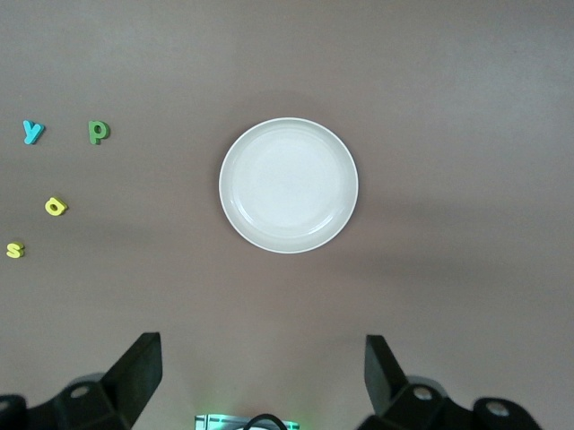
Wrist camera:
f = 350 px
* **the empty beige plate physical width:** 19.9 cm
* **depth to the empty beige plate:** 51.5 cm
